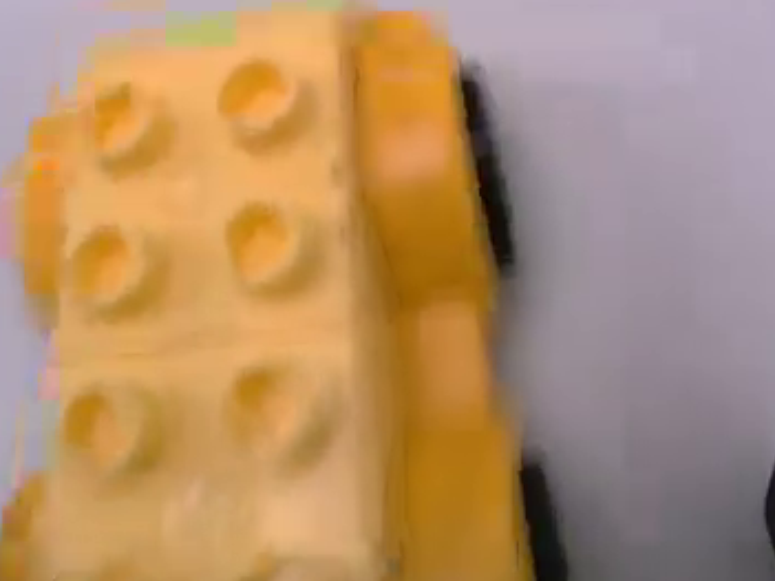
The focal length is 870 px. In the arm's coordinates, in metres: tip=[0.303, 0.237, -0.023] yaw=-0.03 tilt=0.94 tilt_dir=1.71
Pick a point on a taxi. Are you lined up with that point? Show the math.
Taxi: at (221, 354)
Where the gripper would land if lowered straight down: (351, 480)
Gap right in the picture: about -0.006 m
Gap up in the picture: about 0.009 m
Picture right, in the arm's axes = (cos(yaw), sin(yaw)) = (cos(-0.03), sin(-0.03)) = (1.000, -0.030)
Picture up, in the arm's axes = (-sin(yaw), cos(yaw)) = (0.030, 1.000)
Move = gap right * picture right + gap up * picture up = -0.006 * (1.000, -0.030) + 0.009 * (0.030, 1.000) = (-0.006, 0.009) m
Goal = tip + move = (0.303, 0.237) + (-0.006, 0.009) = (0.297, 0.246) m
Distance to move = sqrt((-0.006)^2 + 0.009^2) = 0.011 m
Lined up (within 0.02 m)? 0.011 < 0.02, so yes
